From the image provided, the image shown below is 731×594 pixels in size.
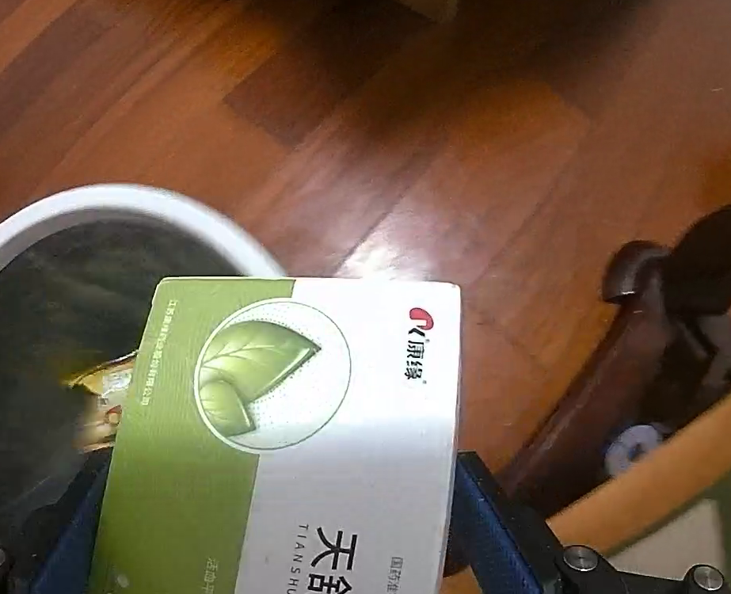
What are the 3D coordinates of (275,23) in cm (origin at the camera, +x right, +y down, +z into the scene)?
(-10.6, -36.7, 57.0)

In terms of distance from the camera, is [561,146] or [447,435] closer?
[447,435]

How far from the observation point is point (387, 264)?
0.512 metres

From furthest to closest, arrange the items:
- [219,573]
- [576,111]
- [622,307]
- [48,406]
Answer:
1. [576,111]
2. [622,307]
3. [48,406]
4. [219,573]

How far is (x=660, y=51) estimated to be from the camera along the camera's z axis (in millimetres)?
605

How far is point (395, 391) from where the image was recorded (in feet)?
0.293

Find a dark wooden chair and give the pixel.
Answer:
(706, 313)

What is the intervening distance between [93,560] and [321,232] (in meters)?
0.454

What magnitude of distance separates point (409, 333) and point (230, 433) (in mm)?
39

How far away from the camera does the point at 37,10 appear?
0.575 meters

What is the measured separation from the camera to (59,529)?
6.9 cm

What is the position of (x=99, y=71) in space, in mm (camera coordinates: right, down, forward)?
(-352, -322, 549)

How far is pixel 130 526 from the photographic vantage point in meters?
0.082

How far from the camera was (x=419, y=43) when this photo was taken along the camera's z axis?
571 mm

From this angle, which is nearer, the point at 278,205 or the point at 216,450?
the point at 216,450

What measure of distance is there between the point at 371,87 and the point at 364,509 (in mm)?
554

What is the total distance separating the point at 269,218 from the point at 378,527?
46.5 cm

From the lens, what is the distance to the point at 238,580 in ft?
0.255
